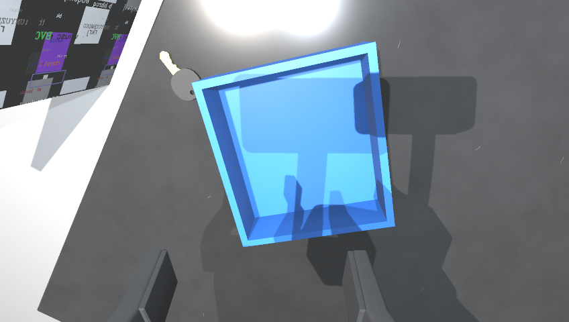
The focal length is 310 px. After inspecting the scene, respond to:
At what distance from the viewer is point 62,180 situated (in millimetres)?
1132

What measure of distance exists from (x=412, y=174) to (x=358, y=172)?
0.162 ft

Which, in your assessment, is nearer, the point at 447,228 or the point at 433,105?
the point at 433,105

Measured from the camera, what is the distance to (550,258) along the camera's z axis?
301mm

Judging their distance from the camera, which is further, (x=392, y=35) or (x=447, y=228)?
(x=447, y=228)

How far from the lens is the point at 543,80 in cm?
24.3

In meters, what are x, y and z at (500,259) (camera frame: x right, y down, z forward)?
(0.214, 0.098, 0.306)

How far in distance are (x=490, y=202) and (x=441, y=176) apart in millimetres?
53

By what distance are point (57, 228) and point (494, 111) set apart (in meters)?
1.47

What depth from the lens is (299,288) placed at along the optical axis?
13.30 inches

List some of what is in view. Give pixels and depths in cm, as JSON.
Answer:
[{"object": "key", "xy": [180, 78], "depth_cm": 25.9}, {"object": "tray", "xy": [301, 145], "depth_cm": 27.4}]

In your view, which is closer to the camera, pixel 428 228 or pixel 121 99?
pixel 428 228

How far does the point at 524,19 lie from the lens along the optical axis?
228 mm

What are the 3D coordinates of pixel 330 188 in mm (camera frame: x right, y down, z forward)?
(43, 26, 287)

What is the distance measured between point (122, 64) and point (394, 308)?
3.277 feet

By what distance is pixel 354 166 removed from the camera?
277 millimetres

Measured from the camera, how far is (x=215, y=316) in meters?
0.36

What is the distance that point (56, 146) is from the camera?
1.08m
